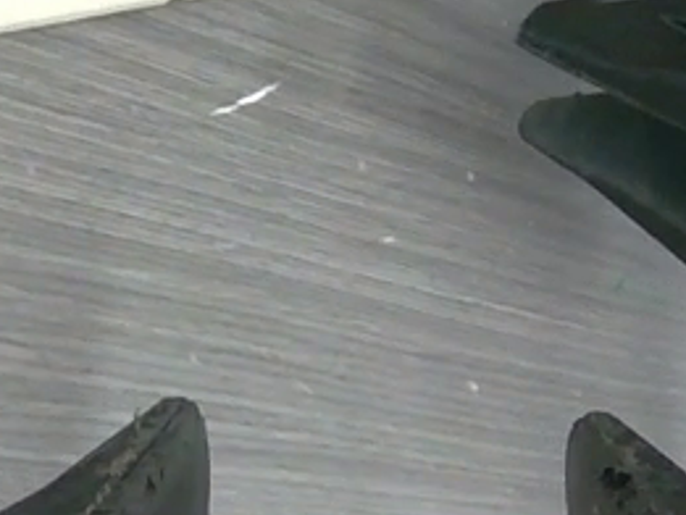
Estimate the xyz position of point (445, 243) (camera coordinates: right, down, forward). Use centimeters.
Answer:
(3.4, -0.5, 36.7)

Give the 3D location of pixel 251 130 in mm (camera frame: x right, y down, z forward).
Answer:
(-27, -37, 339)

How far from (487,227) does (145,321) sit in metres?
0.13

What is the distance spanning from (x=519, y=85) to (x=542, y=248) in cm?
5.9

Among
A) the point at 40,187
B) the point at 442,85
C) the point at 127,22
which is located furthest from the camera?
the point at 442,85

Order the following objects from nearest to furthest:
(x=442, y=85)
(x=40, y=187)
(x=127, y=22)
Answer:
1. (x=40, y=187)
2. (x=127, y=22)
3. (x=442, y=85)

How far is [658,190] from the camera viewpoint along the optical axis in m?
0.31

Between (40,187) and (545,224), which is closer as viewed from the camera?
(40,187)

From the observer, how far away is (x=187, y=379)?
309 mm

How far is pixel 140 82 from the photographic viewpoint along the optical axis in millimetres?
324

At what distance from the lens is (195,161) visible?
12.86 inches

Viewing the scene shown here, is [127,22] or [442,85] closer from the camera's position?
[127,22]

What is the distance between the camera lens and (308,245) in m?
0.34

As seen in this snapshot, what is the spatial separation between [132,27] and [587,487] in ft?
0.78

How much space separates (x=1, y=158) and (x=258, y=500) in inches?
4.46

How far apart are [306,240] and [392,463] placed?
0.235ft

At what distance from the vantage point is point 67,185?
0.30 metres

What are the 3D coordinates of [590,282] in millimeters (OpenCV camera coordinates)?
(88, 9, 398)

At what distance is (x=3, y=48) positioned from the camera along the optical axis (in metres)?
0.30

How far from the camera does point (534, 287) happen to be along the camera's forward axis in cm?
38.4

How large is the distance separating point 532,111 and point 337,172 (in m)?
0.06

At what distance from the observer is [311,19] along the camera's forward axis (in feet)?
1.18

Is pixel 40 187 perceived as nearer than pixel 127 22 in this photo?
Yes
